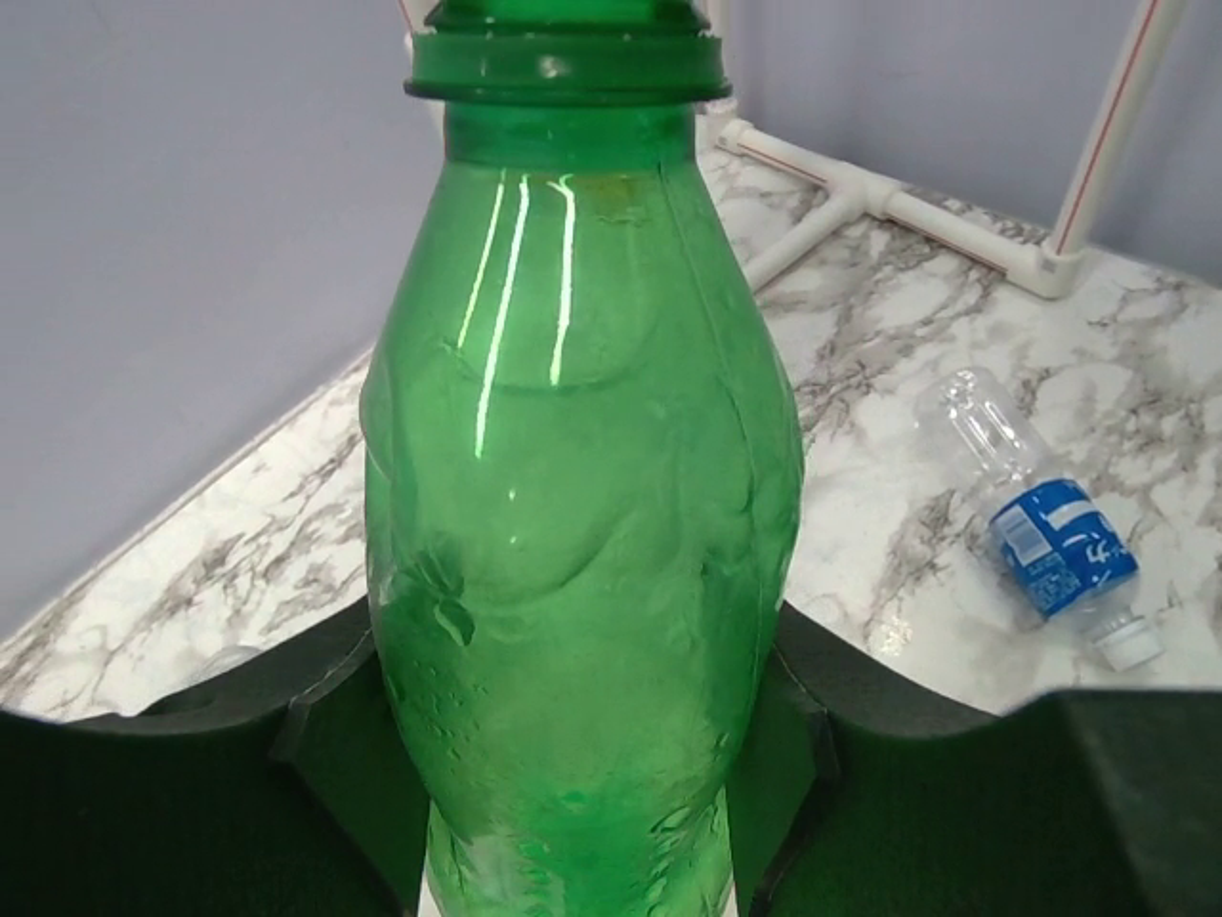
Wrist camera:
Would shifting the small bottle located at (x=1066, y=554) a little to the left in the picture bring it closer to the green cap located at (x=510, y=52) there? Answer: Yes
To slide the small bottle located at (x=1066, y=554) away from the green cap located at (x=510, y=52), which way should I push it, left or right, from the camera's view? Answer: Right
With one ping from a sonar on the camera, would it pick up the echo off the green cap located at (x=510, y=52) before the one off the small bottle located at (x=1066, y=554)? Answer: Yes
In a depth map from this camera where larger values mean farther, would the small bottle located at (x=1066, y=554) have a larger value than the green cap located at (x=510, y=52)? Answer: Yes
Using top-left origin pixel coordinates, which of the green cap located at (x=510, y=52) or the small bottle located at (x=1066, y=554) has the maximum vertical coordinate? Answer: The small bottle
